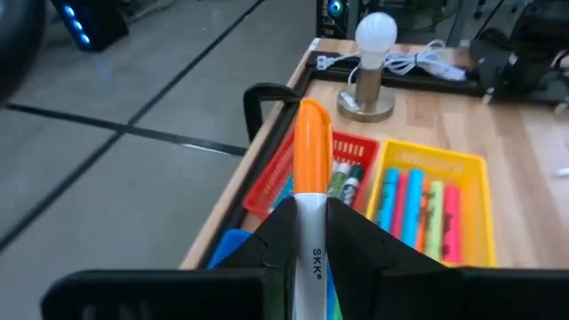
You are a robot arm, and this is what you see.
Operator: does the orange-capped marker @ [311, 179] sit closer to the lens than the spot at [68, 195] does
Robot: Yep
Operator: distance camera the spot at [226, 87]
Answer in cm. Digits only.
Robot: 228.2
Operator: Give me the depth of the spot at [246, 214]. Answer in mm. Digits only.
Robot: 355
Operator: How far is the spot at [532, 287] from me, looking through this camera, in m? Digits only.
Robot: 0.036
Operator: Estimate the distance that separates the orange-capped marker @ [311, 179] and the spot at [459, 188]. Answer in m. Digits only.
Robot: 0.317
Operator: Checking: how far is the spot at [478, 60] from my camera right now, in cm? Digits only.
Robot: 53.6
